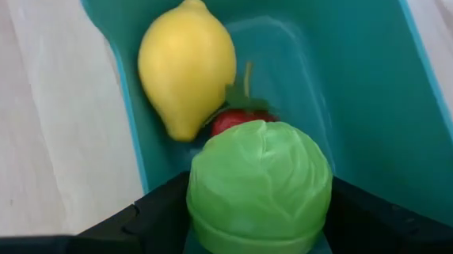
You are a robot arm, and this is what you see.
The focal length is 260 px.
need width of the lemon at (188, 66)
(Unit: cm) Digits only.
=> 4
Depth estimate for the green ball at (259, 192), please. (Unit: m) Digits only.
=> 0.07
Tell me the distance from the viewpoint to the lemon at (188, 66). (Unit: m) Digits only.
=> 0.10
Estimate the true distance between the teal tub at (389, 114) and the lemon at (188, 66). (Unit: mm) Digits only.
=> 80
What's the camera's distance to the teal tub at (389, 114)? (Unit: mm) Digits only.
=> 96
